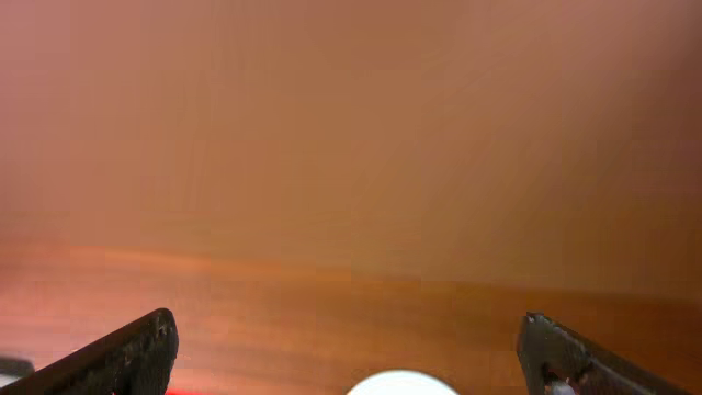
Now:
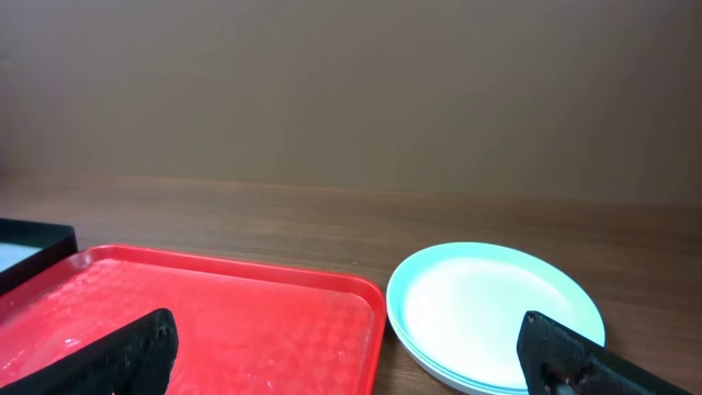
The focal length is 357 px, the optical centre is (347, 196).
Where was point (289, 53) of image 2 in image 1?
[235, 152]
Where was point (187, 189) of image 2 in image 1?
[141, 268]
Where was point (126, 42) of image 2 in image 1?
[61, 128]
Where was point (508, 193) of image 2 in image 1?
[446, 276]
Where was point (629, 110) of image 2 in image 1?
[549, 220]
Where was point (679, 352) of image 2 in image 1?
out of view
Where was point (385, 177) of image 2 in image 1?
[335, 258]
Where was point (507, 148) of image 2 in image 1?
[445, 242]
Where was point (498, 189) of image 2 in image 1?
[437, 272]
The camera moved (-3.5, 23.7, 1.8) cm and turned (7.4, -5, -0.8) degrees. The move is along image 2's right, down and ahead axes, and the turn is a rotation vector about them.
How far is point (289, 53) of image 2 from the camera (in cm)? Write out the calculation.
Match in image 1: (235, 152)
Lens distortion: small
With the camera's turn undone = (235, 152) rotated by (-7.4, 5, 0.8) degrees = (269, 198)
Disparity in y = 198 - 53 = 145 px
Pixels from centre = 198 - 196 = 2 px
Depth = (focal length * move down - pixels from centre * move ahead) / disparity = (357 * 23.7 - 2 * 1.8) / 145 = (8460.9 - 3.6) / 145 = 8457.3 / 145 = 58.3 cm
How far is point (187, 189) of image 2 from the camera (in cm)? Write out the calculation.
Match in image 1: (141, 268)
Lens distortion: small
With the camera's turn undone = (141, 268) rotated by (-7.4, 5, 0.8) degrees = (173, 310)
Disparity in y = 310 - 189 = 121 px
Pixels from centre = 310 - 196 = 114 px
Depth = (focal length * move down - pixels from centre * move ahead) / disparity = (357 * 23.7 - 114 * 1.8) / 121 = (8460.9 - 205.2) / 121 = 8255.7 / 121 = 68.2 cm
